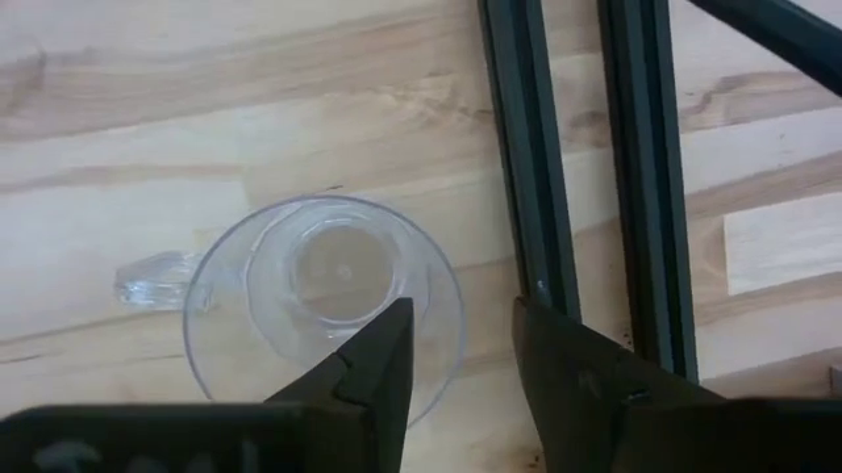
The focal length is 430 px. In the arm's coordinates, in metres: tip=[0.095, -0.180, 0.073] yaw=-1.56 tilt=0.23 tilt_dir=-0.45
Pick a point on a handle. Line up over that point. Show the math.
Handle: pixel (153, 280)
Where the gripper would land: (424, 248)
Offset right in the picture ≈ -0.119 m
Offset up in the picture ≈ -0.013 m
Picture right, in the arm's axes = (cos(yaw), sin(yaw)) = (cos(-1.56), sin(-1.56)) = (0.011, -1.000)
Picture up, in the arm's axes = (-sin(yaw), cos(yaw)) = (1.000, 0.011)
Move = offset right × picture right + offset up × picture up = -0.119 × (0.011, -1.000) + (-0.013) × (1.000, 0.011) = (-0.014, 0.119) m
New position = tip + move = (0.095, -0.180) + (-0.014, 0.119) = (0.081, -0.061) m
Length of the move = √((-0.014)² + 0.119²) = 0.120 m
Lined up already (within 0.02 m)? 0.120 ≥ 0.02, so no
